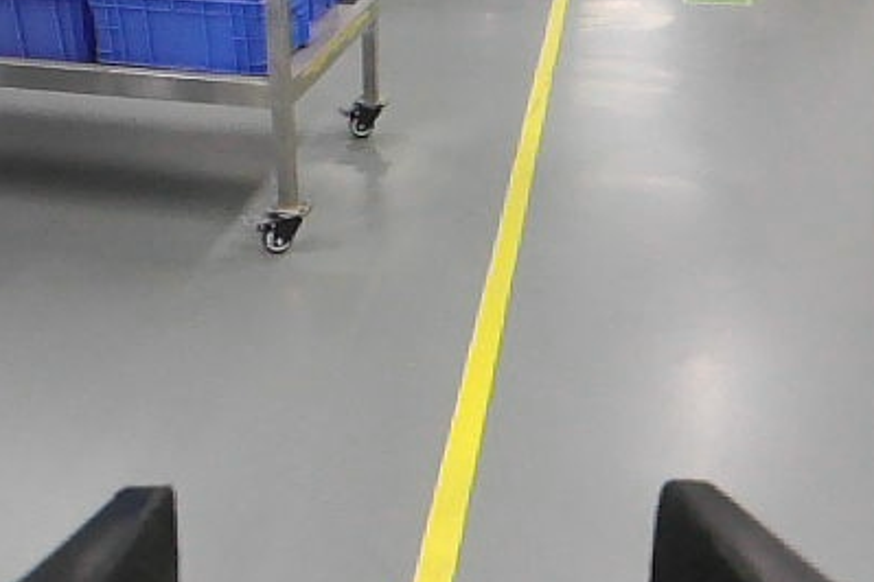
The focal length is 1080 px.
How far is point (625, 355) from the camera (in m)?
2.082
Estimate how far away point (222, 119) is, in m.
3.160
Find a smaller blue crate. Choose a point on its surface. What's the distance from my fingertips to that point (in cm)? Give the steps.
Where the fingertips would meet: pixel (416, 561), depth ~ 12.0 cm
Smaller blue crate: pixel (165, 12), depth ~ 228.6 cm
Forward = object depth - fingertip depth = 228.6 - 12.0 = 216.6 cm
Right of the fingertips ~ -52.8 cm
Down from the fingertips ~ -62.2 cm
Straight-line distance = sqrt(forward**2 + right**2 + down**2) = sqrt(216.6**2 + (-52.8)**2 + (-62.2)**2) = 231.5 cm
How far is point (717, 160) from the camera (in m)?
2.937
